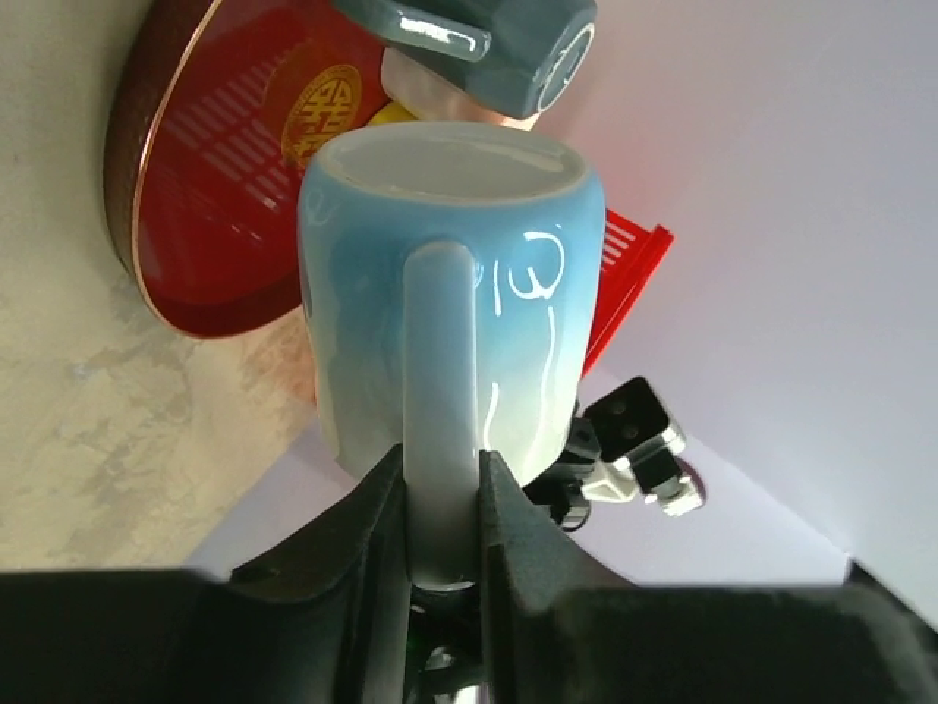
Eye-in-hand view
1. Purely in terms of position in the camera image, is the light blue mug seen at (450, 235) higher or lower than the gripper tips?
Higher.
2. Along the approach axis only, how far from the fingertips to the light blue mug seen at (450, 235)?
Approximately 22 millimetres.
